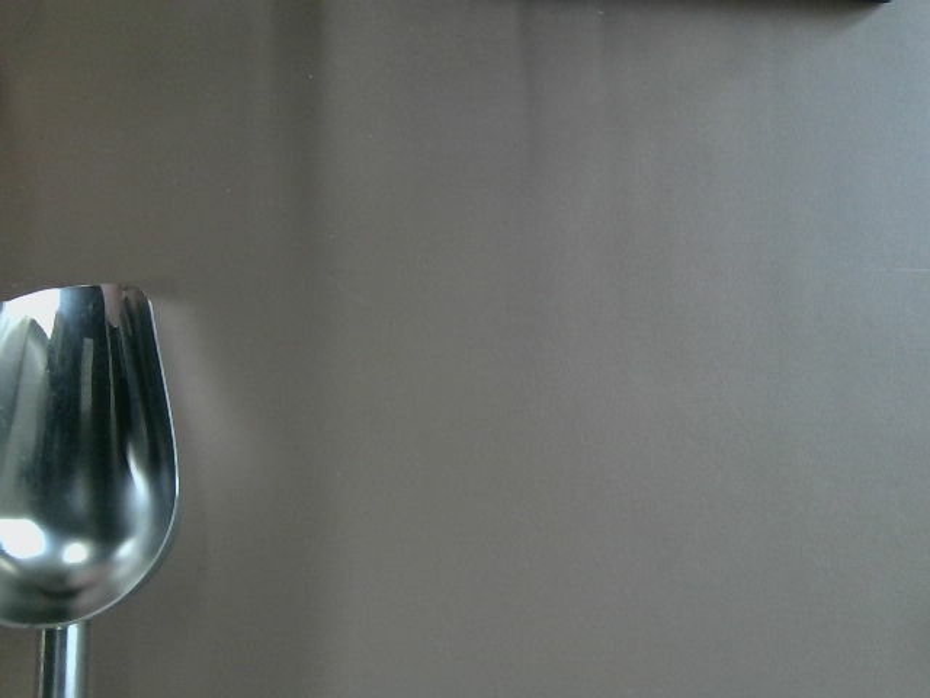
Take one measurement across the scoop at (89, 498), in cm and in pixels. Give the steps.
True span ~ 14.1 cm
Edge pixels: (89, 287), (89, 618)
Span in pixels = 618 - 287 = 331 px
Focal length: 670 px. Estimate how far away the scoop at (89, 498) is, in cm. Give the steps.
Distance = focal length * true span / span in pixels = 670 * 14.1 / 331 = 28.5 cm
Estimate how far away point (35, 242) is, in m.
0.315
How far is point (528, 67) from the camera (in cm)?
33.0
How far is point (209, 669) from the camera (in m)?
0.308
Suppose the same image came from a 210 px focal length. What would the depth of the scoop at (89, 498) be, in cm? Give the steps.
Distance = focal length * true span / span in pixels = 210 * 14.1 / 331 = 8.9 cm
